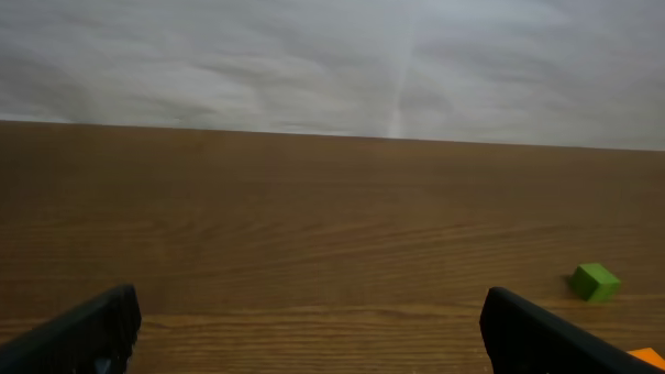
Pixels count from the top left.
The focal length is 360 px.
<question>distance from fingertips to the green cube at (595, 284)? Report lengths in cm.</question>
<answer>Something like 39 centimeters.</answer>
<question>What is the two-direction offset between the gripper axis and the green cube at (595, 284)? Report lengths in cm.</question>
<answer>Shift 27 centimeters to the right and 18 centimeters down.</answer>
